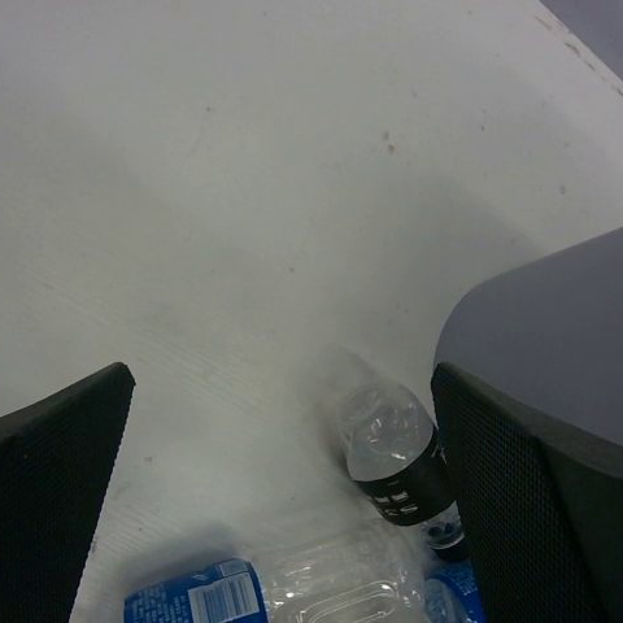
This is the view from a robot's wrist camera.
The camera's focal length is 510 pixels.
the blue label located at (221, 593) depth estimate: 10.4 inches
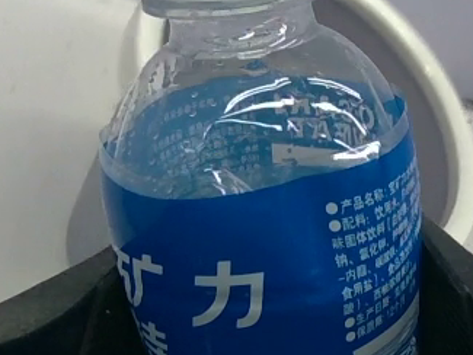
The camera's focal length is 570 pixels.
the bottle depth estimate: 3.3 inches
